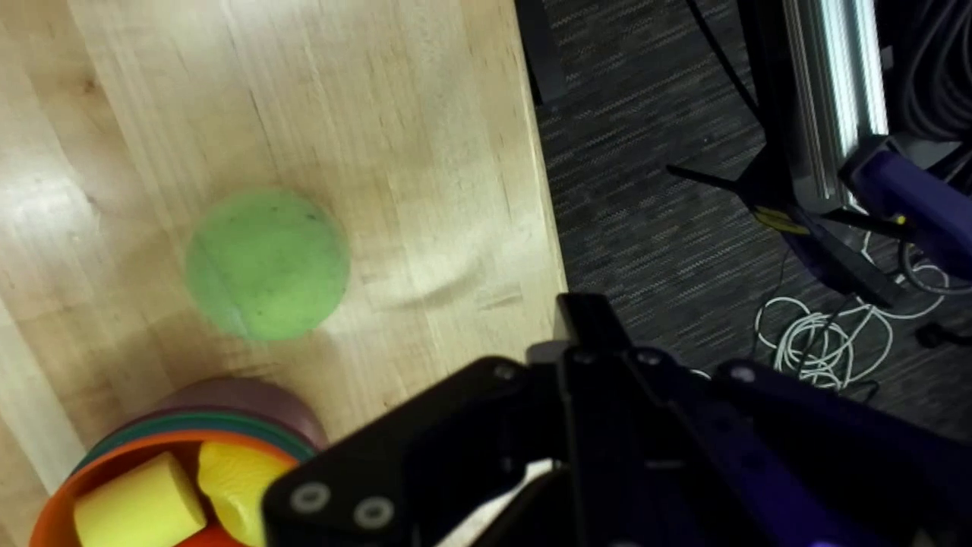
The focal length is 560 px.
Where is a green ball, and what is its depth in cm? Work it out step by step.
Pixel: (268, 260)
Opposite edges: (211, 210), (321, 320)
Size in the image = √((321 - 211)² + (320 - 210)²) = 156 px
True size ≈ 7.0 cm
Depth = focal length × true size / size in the image = 560 × 7.0 / 156 = 25.1 cm
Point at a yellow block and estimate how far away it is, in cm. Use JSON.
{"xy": [140, 511], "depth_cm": 22.8}
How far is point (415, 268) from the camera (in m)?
0.28
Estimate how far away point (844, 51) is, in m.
0.26
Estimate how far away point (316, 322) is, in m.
0.26
